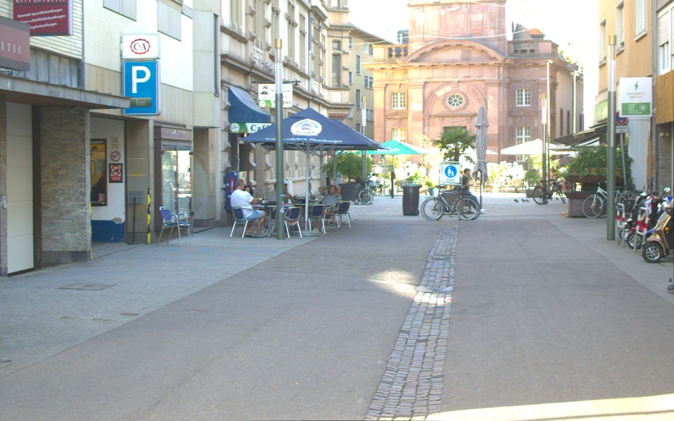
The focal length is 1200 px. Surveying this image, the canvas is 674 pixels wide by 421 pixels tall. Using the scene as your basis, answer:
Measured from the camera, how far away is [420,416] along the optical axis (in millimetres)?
7927

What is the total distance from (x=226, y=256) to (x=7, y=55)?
8109mm

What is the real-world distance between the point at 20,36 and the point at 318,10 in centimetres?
3598

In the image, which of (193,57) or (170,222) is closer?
(170,222)

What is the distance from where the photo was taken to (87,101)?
17.4 metres

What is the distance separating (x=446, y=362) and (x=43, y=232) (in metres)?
11.3

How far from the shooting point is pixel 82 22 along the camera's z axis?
16.7m

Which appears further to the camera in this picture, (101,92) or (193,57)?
(193,57)

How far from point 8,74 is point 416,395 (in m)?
9.92

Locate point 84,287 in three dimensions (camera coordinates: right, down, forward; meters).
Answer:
(-3.22, 1.04, 15.49)

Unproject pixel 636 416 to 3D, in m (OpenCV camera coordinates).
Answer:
(1.96, 1.35, 7.79)

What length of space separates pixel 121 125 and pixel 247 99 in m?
8.33

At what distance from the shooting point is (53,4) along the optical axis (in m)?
16.6

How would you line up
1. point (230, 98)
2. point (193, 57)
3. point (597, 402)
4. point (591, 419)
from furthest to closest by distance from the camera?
point (230, 98), point (193, 57), point (597, 402), point (591, 419)

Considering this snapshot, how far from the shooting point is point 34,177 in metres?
19.5

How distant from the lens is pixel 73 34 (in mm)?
16531

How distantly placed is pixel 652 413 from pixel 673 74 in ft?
78.5

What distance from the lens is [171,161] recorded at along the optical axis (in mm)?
25097

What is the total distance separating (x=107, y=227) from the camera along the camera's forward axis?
979 inches

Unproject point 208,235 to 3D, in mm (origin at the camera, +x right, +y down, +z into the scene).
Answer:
(-2941, 676, 28034)

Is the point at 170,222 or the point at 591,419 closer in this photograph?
the point at 591,419

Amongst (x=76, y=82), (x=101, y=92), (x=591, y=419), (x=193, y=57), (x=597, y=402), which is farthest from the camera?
(x=193, y=57)

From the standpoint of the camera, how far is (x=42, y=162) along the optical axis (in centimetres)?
1985
